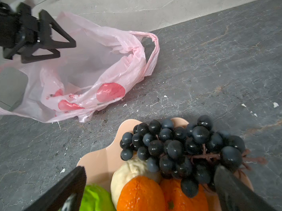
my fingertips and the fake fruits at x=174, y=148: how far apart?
5.4 centimetres
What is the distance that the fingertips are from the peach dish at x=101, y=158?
17.1 centimetres
